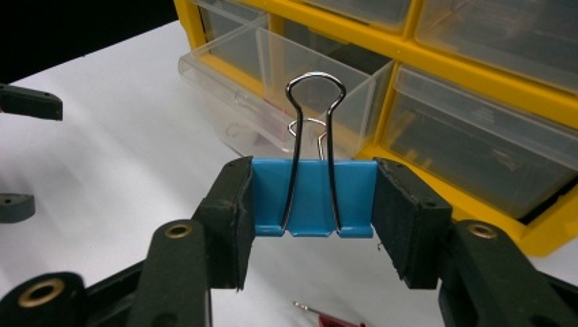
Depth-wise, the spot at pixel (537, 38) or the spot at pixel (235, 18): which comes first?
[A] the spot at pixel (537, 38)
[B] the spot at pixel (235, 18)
A
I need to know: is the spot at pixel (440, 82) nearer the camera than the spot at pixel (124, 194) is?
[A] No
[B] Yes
B
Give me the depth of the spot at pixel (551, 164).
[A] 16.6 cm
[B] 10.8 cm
A
